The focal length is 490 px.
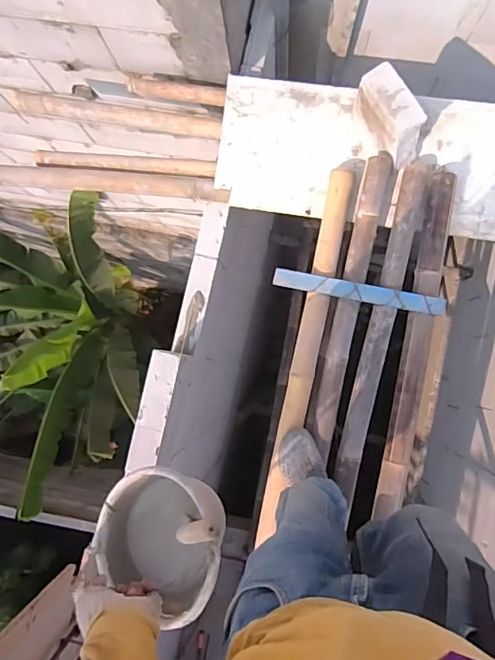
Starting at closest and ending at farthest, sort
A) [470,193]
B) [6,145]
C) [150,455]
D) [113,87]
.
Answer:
[150,455]
[470,193]
[113,87]
[6,145]

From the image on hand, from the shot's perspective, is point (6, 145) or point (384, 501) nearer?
point (384, 501)

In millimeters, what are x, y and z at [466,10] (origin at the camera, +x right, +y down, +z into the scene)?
(659, -963, 1470)

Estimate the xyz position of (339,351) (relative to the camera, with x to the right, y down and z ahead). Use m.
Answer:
(0.242, 0.056, 1.290)

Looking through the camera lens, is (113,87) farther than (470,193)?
Yes

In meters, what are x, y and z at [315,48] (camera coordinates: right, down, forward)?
(0.243, -1.008, 1.748)

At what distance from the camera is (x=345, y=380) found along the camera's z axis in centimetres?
131.6

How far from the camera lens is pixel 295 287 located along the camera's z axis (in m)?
1.263

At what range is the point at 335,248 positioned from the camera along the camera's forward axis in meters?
1.299

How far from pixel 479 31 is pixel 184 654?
1942 millimetres

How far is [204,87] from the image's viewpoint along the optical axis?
1.395 metres

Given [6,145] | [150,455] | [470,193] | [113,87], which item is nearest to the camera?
[150,455]

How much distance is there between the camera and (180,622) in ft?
2.583

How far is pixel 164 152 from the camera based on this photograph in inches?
79.63

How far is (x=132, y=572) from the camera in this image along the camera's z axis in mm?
876

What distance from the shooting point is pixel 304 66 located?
181.6 cm

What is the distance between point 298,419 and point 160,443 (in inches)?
14.18

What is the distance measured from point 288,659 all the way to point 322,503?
0.447 metres

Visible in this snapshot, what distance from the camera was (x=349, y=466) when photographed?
1278 mm

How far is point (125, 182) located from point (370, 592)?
1.161m

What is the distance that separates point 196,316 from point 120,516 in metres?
0.666

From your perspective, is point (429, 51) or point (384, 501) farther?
point (429, 51)

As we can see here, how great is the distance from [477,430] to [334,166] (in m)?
1.402
